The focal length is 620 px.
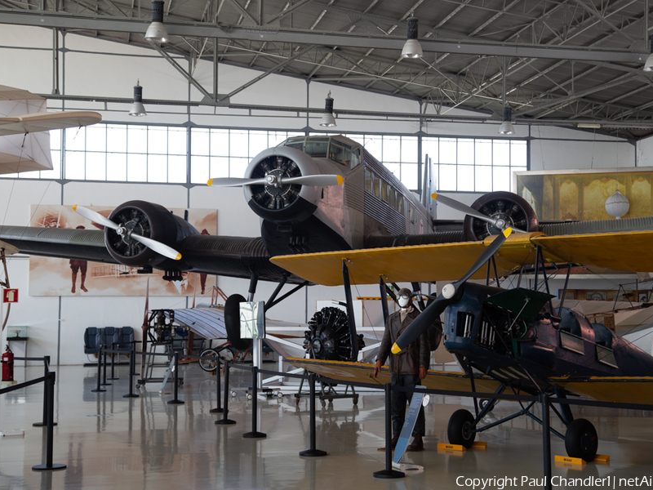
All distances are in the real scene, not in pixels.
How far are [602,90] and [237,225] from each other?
48.0ft

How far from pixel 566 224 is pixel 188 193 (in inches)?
618

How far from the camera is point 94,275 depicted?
74.5ft

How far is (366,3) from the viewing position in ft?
60.0

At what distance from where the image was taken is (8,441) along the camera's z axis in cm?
766

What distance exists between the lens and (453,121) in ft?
79.1

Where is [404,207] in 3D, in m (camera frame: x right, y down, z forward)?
(1.83, -0.87, 14.48)

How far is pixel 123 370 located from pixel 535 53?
51.0 ft

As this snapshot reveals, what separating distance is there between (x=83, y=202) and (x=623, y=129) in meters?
22.9

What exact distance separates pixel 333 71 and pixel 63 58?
32.9 ft

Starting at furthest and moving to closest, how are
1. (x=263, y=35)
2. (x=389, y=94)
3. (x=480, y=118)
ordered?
(x=389, y=94) → (x=480, y=118) → (x=263, y=35)

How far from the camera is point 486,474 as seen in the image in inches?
232

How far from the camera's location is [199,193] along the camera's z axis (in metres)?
24.0

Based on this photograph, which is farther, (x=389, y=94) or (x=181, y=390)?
(x=389, y=94)

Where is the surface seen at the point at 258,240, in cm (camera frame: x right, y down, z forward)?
(-130, -9, 1178)

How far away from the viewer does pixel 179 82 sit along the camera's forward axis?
24117 millimetres

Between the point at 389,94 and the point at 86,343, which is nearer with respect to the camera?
the point at 86,343

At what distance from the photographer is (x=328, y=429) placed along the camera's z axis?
8.53m

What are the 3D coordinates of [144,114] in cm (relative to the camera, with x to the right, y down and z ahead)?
(-563, -403, 1921)

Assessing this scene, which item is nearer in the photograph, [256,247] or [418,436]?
[418,436]

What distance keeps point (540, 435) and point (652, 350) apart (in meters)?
4.73

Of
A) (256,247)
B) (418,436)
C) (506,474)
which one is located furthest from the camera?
(256,247)

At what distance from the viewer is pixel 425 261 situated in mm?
7497
